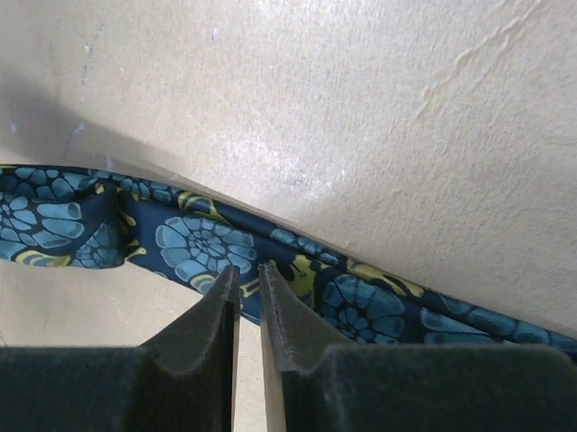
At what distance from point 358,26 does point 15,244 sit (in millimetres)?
147

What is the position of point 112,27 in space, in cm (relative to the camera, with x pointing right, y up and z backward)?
(-6.6, 7.1, -15.7)

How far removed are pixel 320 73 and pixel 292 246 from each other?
0.183 feet

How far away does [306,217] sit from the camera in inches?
5.81

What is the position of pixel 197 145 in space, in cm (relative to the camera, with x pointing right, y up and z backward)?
(-3.4, 2.6, -15.8)

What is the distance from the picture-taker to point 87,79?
6.78 inches

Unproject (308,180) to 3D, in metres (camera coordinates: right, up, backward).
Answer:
(0.006, 0.012, -0.142)

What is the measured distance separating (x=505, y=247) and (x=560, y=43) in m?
0.052

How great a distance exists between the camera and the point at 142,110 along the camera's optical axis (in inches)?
6.49

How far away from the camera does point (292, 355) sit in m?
0.072

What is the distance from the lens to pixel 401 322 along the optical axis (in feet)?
0.426

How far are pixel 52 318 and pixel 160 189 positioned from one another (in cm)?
16.7

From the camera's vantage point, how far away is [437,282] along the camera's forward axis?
13.4 centimetres

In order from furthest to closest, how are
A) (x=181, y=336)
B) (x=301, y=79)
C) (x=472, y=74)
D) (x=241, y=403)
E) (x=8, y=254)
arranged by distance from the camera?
(x=241, y=403) > (x=8, y=254) > (x=301, y=79) > (x=472, y=74) > (x=181, y=336)

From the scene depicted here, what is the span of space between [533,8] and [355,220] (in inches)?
2.76

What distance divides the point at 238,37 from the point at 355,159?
53mm

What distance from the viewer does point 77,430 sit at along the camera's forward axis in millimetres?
29

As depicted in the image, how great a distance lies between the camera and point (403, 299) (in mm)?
129

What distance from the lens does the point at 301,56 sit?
12.8 centimetres

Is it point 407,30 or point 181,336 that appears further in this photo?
point 407,30

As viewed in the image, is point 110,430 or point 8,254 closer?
point 110,430

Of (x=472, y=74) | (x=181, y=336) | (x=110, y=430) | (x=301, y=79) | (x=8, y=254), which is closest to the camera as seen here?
(x=110, y=430)

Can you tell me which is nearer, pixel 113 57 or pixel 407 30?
pixel 407 30
